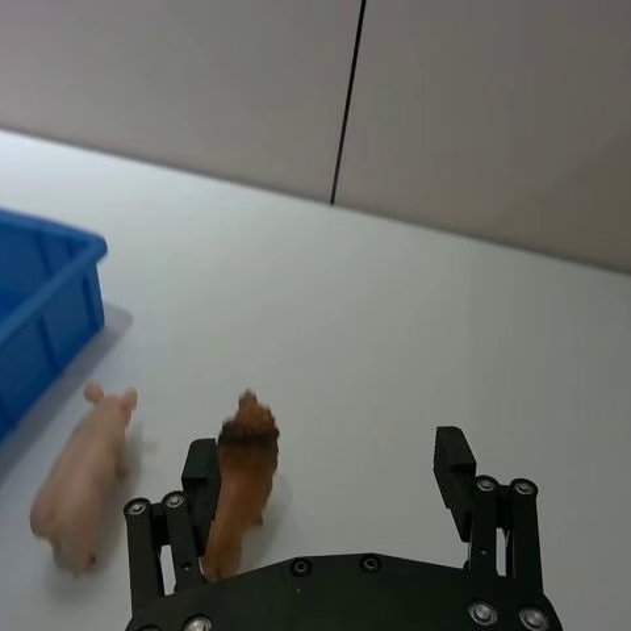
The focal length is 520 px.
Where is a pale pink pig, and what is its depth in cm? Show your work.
Position in the image: (70, 500)
Opposite edges: (57, 555), (112, 396)
Size in the image = √((112 − 57)² + (555 − 396)²) = 168 px
Actual size ≈ 8.5 cm
Distance from the camera = focal length × actual size / size in the image = 520 × 8.5 / 168 = 26.3 cm
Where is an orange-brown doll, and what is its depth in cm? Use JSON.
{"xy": [249, 439], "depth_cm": 26.2}
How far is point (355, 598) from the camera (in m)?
0.103
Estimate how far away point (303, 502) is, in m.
0.308
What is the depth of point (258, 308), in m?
0.440
